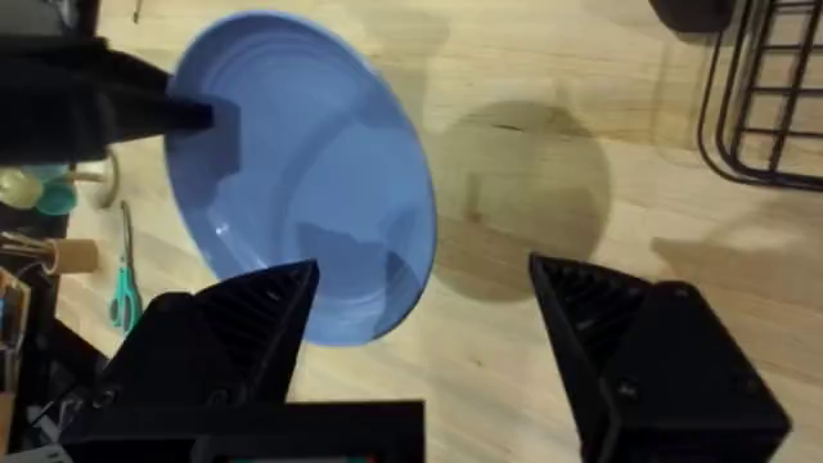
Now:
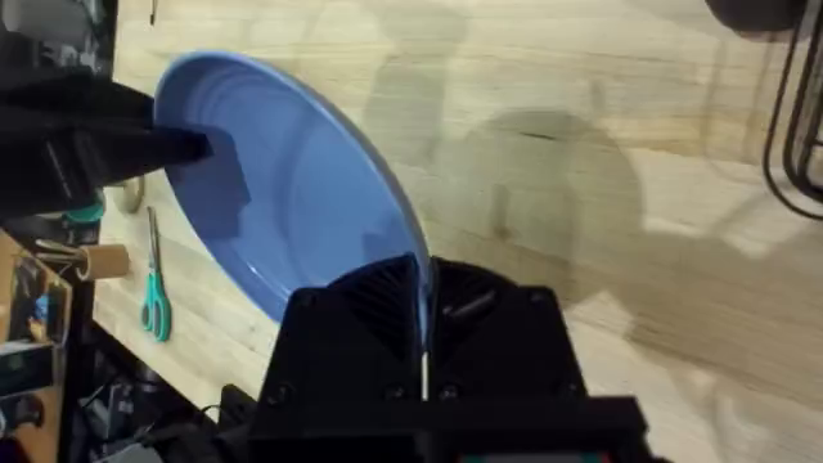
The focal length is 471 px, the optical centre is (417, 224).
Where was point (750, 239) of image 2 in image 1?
[694, 217]
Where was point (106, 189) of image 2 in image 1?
[77, 184]
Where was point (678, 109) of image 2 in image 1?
[631, 104]
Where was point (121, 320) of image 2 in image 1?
[86, 318]
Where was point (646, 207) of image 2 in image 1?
[606, 189]
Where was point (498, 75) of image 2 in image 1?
[473, 73]
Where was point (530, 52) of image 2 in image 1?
[503, 52]
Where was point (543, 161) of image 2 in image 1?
[513, 150]
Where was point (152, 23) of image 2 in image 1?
[135, 21]
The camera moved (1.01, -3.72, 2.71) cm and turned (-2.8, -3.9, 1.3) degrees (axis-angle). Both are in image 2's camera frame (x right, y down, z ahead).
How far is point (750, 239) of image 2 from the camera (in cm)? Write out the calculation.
Same point in image 1: (694, 217)
Lens distortion: small
Without the rotation = (694, 217) rotated by (2.8, 3.9, -1.3) degrees = (739, 186)
Parallax in y = 186 - 239 = -53 px
Pixels from centre = 186 - 224 = -38 px
Depth = (focal length · move down - pixels from centre · move ahead) / parallax = (471 · (-3.72) - (-38) · 2.71) / (-53) = (-1752.12 - (-102.98)) / (-53) = -1649.14 / (-53) = 31.1 cm
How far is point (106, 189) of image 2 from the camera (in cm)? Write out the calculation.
Same point in image 1: (77, 184)
Lens distortion: small
Without the rotation = (77, 184) rotated by (2.8, 3.9, -1.3) degrees = (121, 170)
Parallax in y = 170 - 189 = -19 px
Pixels from centre = 170 - 224 = -54 px
Depth = (focal length · move down - pixels from centre · move ahead) / parallax = (471 · (-3.72) - (-54) · 2.71) / (-19) = (-1752.12 - (-146.34)) / (-19) = -1605.78 / (-19) = 84.5 cm
